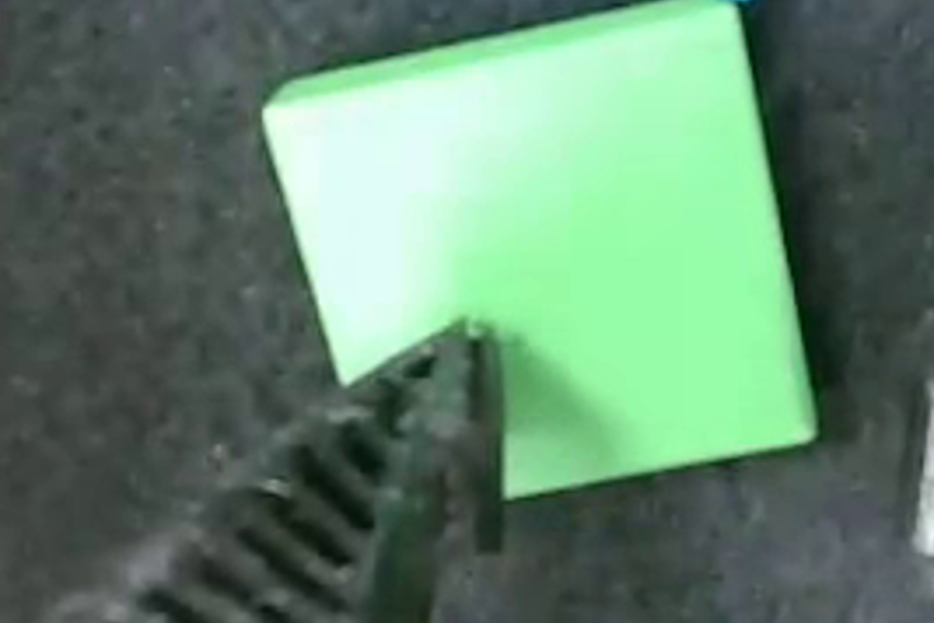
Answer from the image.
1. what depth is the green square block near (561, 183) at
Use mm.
Around 117 millimeters.
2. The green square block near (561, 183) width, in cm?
Around 3.5 centimeters.
